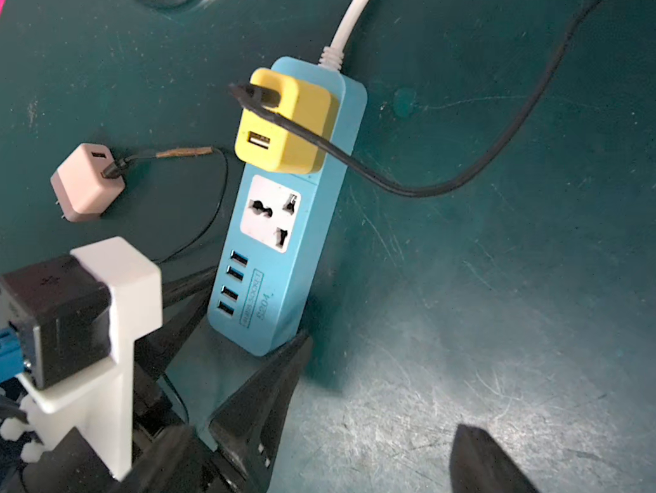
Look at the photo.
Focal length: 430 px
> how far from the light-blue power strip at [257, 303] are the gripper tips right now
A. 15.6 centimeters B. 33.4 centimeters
A
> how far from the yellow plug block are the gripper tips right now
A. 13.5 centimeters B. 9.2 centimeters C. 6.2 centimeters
A
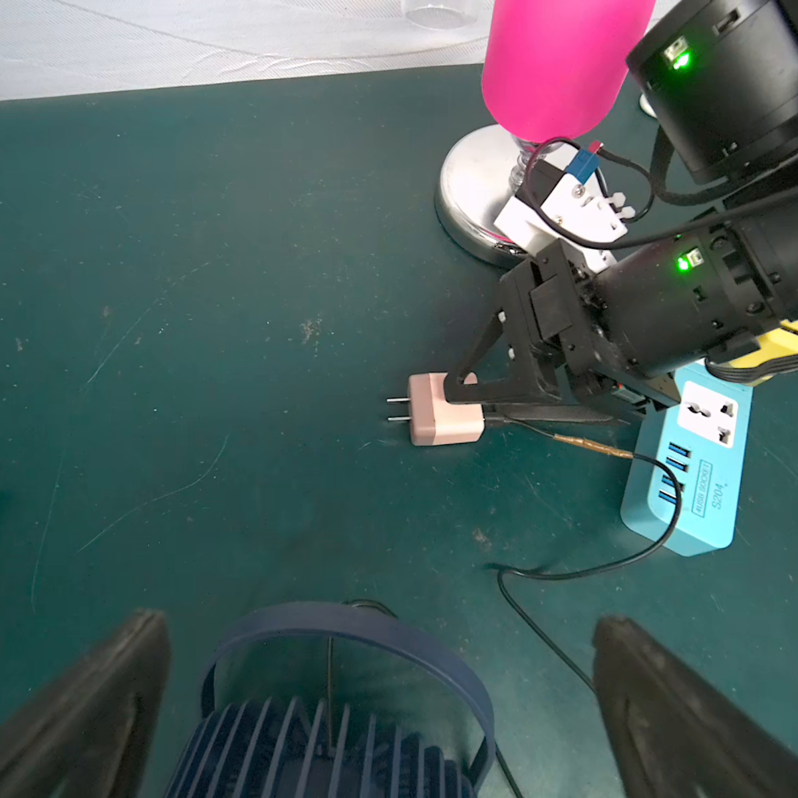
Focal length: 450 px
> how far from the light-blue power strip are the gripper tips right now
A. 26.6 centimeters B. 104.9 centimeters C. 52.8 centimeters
A
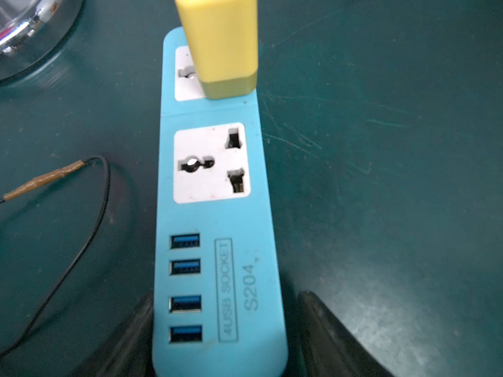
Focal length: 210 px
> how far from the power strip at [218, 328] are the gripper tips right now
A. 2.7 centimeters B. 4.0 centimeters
A
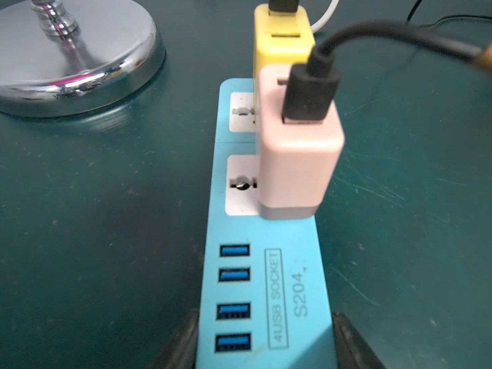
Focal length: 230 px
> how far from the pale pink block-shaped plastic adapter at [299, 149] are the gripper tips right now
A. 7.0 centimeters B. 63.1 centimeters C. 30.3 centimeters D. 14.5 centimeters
A
